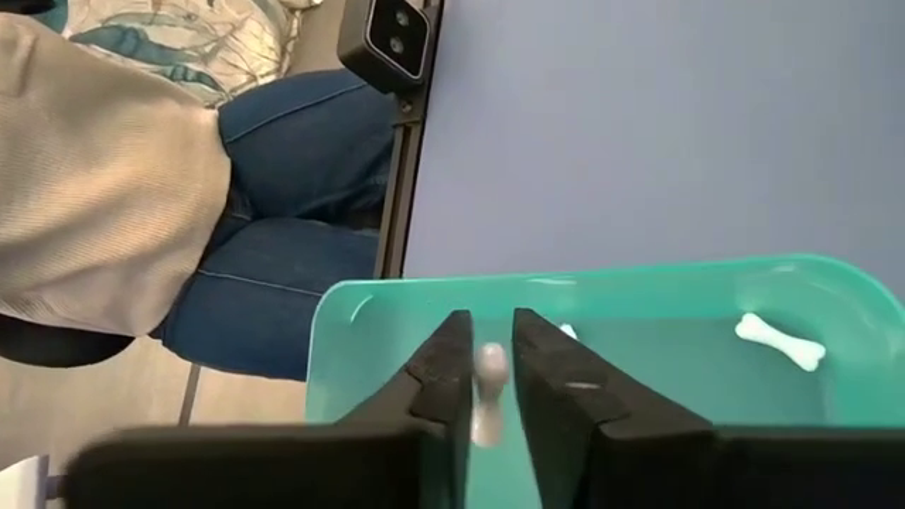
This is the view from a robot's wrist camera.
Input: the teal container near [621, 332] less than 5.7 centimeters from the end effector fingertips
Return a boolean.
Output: false
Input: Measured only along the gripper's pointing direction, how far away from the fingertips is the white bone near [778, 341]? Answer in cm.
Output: approx. 4.2 centimeters
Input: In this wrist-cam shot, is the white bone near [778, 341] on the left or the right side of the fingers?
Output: right
